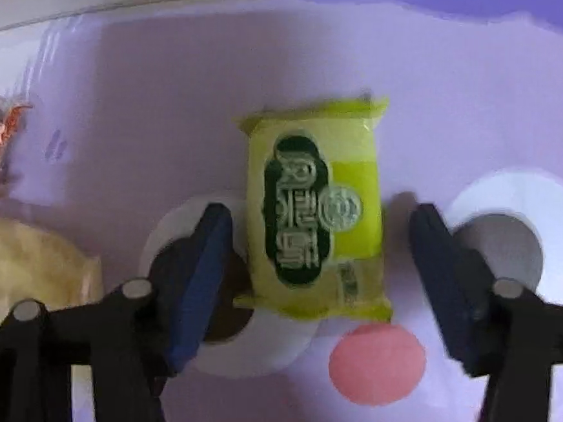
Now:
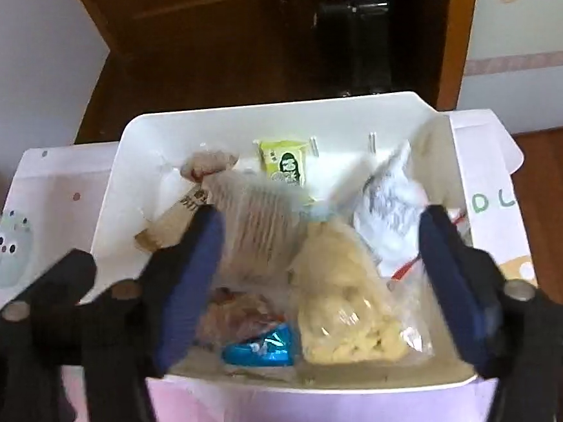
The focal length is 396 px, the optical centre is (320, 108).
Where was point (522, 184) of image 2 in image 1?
out of view
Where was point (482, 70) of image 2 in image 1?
out of view
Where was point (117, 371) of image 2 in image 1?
on the gripper
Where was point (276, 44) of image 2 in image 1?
out of view
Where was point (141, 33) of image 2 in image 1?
out of view
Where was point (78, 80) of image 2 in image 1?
out of view
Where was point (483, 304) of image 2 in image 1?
on the gripper
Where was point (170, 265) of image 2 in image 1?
on the gripper
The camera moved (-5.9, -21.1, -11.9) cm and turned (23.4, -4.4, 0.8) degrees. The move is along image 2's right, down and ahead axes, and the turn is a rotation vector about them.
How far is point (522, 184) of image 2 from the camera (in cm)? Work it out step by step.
Same point in image 1: out of view, so can't triangulate
Estimated depth ≈ 104.7 cm
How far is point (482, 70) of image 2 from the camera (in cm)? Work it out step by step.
Same point in image 1: out of view, so can't triangulate
Estimated depth ≈ 89.5 cm
